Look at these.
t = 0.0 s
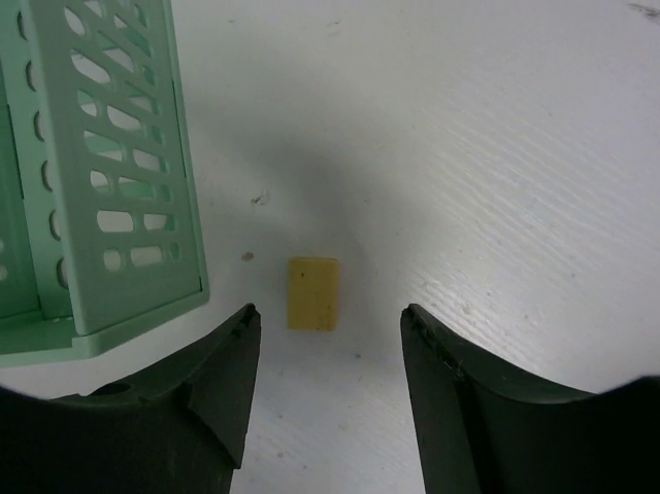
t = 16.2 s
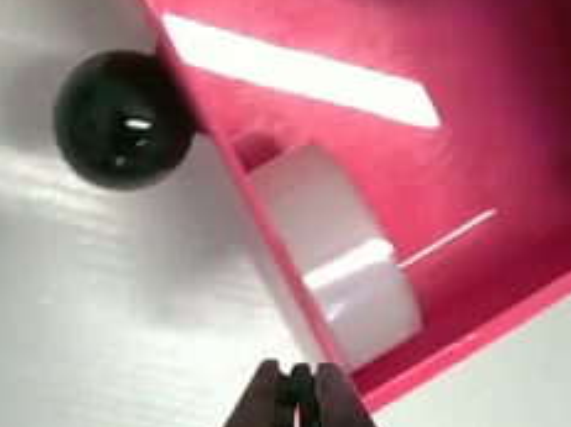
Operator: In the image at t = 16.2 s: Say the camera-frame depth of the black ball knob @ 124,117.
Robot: Approximately 202 millimetres.
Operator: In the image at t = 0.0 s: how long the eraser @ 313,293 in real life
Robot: Approximately 33 millimetres.
